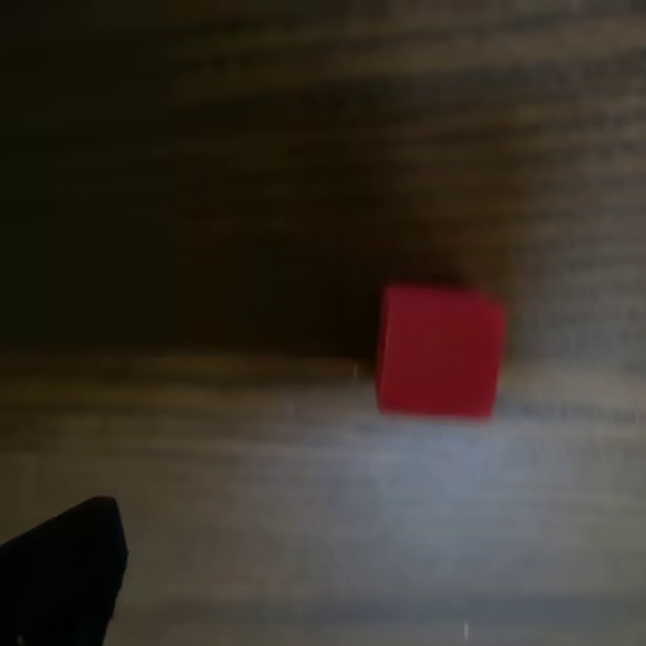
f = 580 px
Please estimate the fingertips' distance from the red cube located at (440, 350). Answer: 0.046 meters
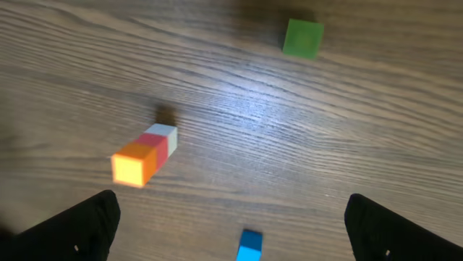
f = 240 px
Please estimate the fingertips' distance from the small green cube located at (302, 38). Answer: 0.150 meters
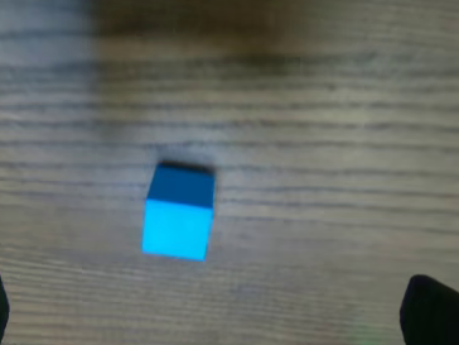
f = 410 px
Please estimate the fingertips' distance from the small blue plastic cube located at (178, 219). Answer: 0.070 meters
